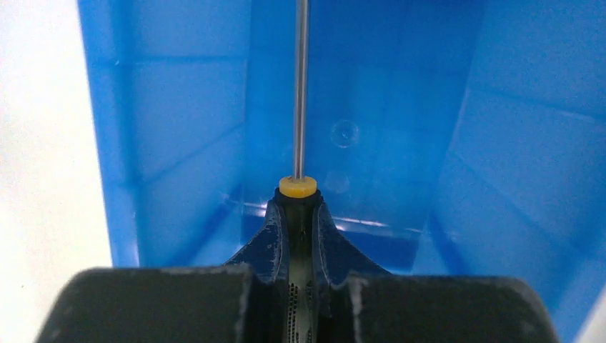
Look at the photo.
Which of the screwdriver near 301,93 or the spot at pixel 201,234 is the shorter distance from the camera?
The nearer one is the screwdriver near 301,93.
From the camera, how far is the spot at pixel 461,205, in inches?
Looks like 6.4 in.
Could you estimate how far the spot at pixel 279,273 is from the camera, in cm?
Roughly 6.9 cm from the viewpoint.
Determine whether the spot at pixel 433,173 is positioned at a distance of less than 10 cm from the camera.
no
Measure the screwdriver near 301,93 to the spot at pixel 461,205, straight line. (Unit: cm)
My estimate is 10.4 cm.
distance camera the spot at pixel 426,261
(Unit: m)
It's about 0.195 m away.
